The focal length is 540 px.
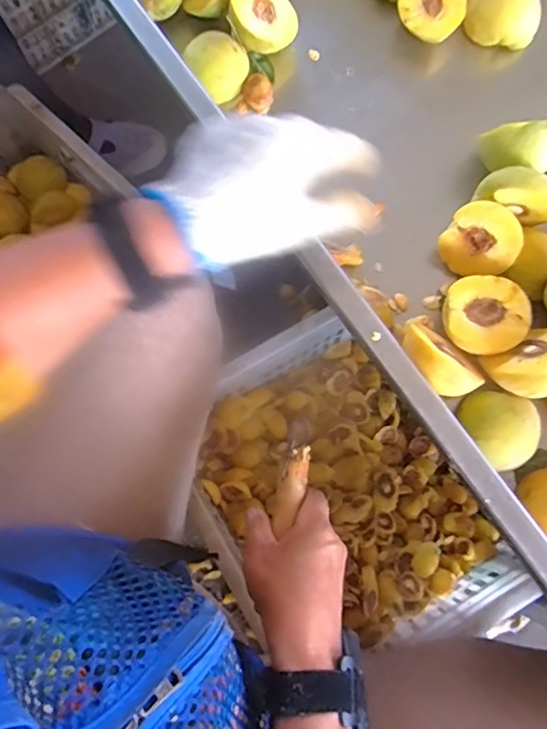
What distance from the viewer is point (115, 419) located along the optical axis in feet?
1.31

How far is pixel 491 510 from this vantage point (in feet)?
1.21

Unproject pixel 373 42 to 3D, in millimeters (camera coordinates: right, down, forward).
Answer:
(101, -324, 541)

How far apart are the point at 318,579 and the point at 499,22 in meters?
0.51

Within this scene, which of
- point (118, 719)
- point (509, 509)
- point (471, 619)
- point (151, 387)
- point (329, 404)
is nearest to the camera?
point (118, 719)

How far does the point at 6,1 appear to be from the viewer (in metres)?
0.83

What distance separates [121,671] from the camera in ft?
0.80

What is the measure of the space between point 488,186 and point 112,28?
82.2 cm

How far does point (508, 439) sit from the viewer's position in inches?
15.77

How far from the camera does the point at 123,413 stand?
40.2 centimetres

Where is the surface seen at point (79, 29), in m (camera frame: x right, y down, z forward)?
(-0.340, -0.586, 0.941)

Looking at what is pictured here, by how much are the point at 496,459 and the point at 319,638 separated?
18.9 cm

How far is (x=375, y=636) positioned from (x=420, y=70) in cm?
58.4

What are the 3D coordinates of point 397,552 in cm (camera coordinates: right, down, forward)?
(14.5, 22.1, 63.0)

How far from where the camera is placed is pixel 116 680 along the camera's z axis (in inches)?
9.46

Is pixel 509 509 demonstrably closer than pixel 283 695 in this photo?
No

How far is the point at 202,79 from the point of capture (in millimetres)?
513

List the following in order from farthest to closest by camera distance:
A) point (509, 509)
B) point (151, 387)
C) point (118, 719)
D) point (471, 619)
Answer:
1. point (471, 619)
2. point (151, 387)
3. point (509, 509)
4. point (118, 719)

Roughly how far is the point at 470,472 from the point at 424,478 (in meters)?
0.30

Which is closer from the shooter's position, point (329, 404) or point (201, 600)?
point (201, 600)

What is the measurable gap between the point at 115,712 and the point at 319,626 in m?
0.13

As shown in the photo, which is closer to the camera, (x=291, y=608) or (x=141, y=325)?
(x=291, y=608)

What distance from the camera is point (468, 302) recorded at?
0.42 m
